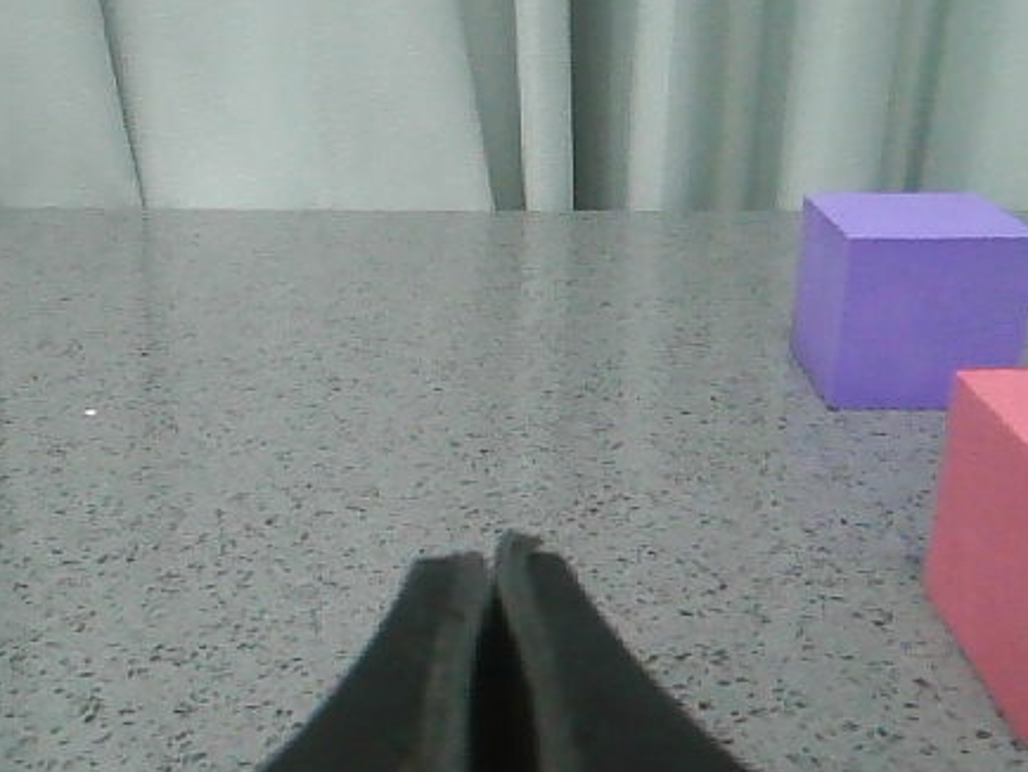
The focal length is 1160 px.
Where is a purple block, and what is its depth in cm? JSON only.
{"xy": [917, 282], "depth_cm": 37.4}
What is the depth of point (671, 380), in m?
0.417
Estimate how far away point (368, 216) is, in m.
0.630
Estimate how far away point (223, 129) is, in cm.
63.9
